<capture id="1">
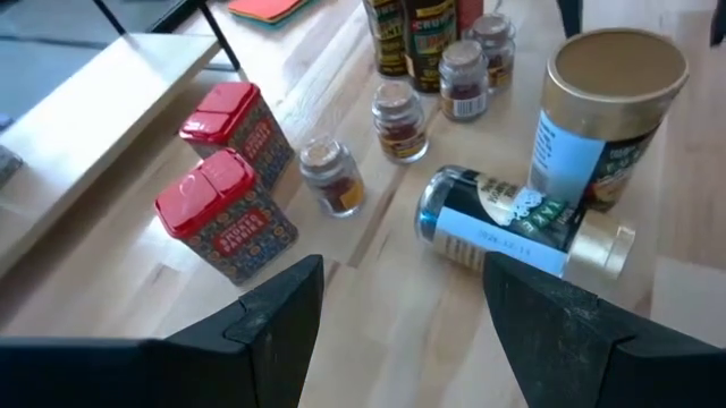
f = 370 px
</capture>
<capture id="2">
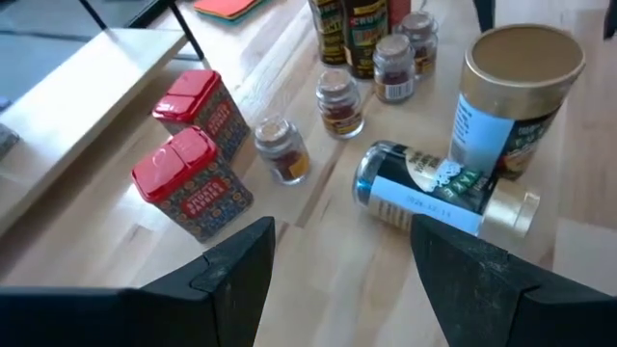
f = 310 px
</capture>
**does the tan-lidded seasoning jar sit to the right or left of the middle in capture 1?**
right

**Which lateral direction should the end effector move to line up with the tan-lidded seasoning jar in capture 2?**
right

